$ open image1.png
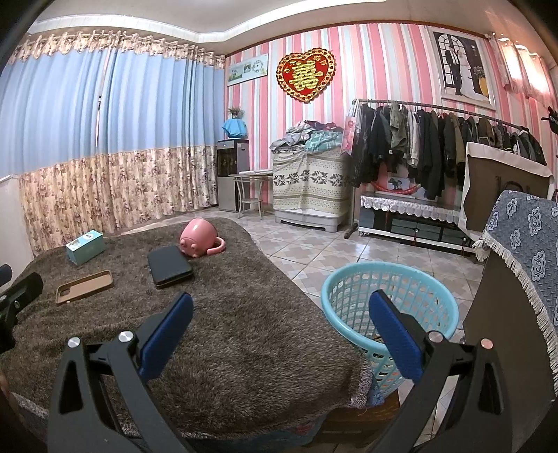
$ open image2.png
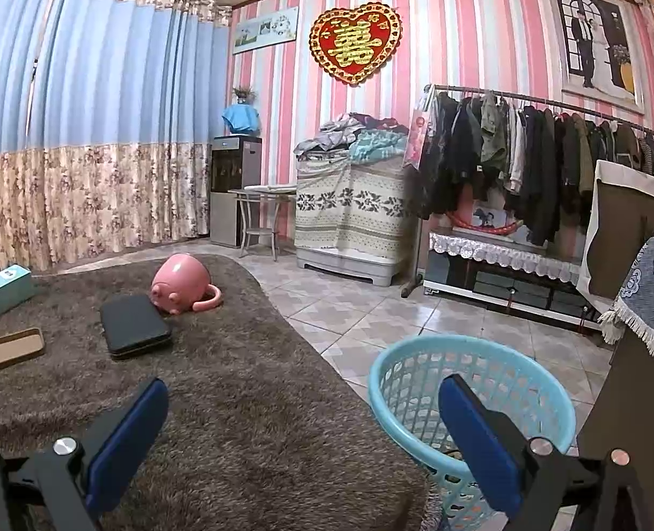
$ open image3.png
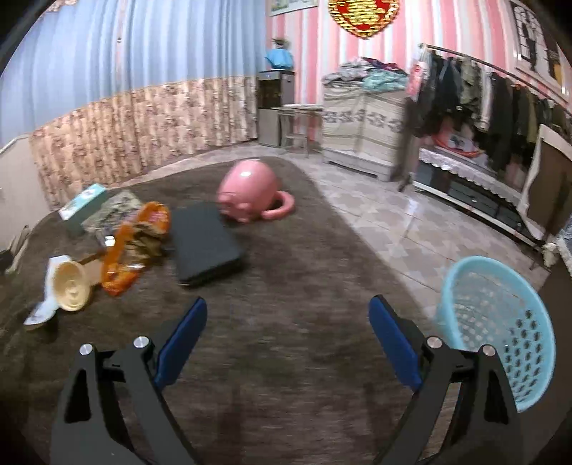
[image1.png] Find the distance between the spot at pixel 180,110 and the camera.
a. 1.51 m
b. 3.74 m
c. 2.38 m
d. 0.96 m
c
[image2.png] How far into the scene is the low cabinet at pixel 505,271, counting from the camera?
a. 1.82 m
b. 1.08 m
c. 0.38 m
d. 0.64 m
a
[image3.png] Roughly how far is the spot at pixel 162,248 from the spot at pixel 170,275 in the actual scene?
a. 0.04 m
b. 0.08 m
a
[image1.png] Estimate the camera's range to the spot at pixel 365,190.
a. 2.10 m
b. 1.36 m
a
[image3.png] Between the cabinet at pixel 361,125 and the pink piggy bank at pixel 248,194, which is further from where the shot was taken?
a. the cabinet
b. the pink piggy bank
a
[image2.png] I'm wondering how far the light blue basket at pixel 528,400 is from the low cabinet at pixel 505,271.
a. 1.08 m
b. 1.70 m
b
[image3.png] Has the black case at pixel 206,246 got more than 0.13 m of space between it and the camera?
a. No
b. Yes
b
